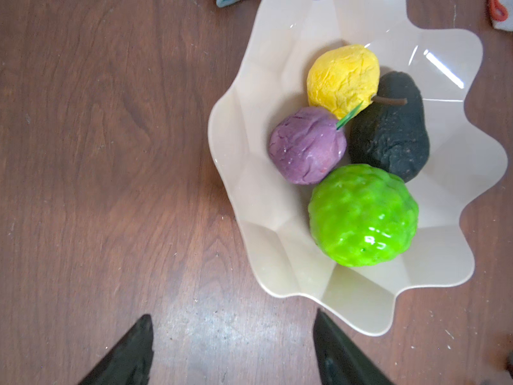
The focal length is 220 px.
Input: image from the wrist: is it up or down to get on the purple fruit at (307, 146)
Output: up
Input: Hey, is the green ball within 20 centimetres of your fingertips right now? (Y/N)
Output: Y
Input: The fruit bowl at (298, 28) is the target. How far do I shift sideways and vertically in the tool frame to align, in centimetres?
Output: right by 5.2 centimetres and up by 12.2 centimetres
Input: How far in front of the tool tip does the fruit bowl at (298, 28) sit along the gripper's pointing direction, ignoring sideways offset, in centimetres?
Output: 14.3 centimetres
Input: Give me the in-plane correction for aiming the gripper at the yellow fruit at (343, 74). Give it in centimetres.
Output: right by 8.8 centimetres and up by 9.3 centimetres
